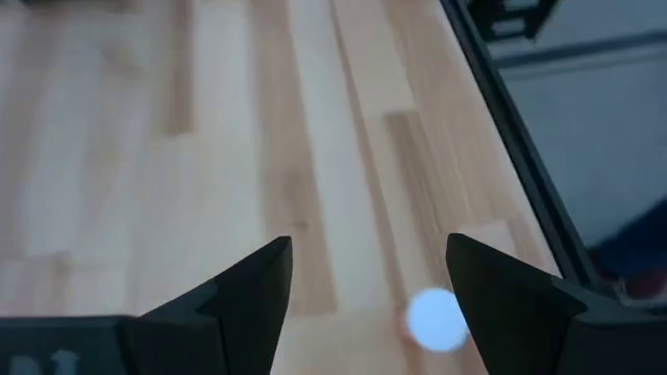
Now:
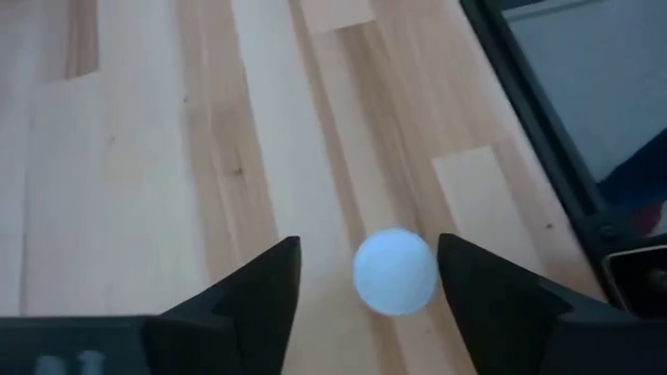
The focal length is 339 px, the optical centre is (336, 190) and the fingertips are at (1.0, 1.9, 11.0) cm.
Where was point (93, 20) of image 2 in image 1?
[190, 87]
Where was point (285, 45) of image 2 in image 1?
[343, 125]
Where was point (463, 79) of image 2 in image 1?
[485, 164]
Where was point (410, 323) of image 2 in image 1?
[435, 360]
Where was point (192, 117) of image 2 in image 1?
[265, 177]
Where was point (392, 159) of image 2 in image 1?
[427, 228]
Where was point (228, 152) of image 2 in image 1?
[294, 208]
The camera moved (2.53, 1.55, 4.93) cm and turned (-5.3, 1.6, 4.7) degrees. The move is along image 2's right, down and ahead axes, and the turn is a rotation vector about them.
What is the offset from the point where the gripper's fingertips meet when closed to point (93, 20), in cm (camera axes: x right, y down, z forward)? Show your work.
Match in image 1: (190, 87)
Lens distortion: small
With the camera's turn undone = (190, 87) rotated by (5.3, -1.6, -4.7) degrees = (164, 64)
Parallax in x = 164 - 93 = 71 px
Pixels from centre = 164 - 336 = -172 px
Depth = (focal length * move right - pixels from centre * move ahead) / parallax = (339 * 2.53 - (-172) * 4.93) / 71 = (857.67 - (-847.96)) / 71 = 1705.63 / 71 = 24.0 cm
Right of the camera ≈ -17.5 cm
Down from the camera ≈ -12.2 cm
From the fingertips = (right, down, depth) - fingertips = (-17.5, -12.2, 24.0) - (1.0, 1.9, 11.0) = (-18.5, -14.1, 13.0) cm
Between the fingers? no
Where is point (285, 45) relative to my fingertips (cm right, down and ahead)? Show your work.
Match in image 1: (343, 125)
Lens distortion: small
With the camera's turn undone = (343, 125) rotated by (5.3, -1.6, -4.7) degrees = (327, 92)
Parallax in y = 92 - 45 = 47 px
Pixels from centre = 92 - 190 = -98 px
Depth = (focal length * move down - pixels from centre * move ahead) / parallax = (339 * 1.55 - (-98) * 4.93) / 47 = (525.45 - (-483.14)) / 47 = 1008.59 / 47 = 21.5 cm
Right of the camera = (x - centre x) * depth / focal length = (285 - 336) * 21.5 / 339 = -3.2 cm
Down from the camera = (y - centre y) * depth / focal length = (45 - 190) * 21.5 / 339 = -9.2 cm
From the fingertips = (right, down, depth) - fingertips = (-3.2, -9.2, 21.5) - (1.0, 1.9, 11.0) = (-4.2, -11.1, 10.5) cm
Between the fingers? no
